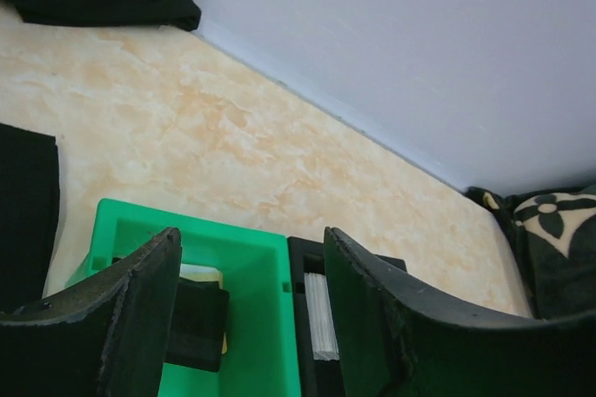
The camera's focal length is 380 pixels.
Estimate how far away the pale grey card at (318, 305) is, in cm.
25.5
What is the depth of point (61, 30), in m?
0.321
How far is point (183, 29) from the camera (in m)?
0.405
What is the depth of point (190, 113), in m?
0.360
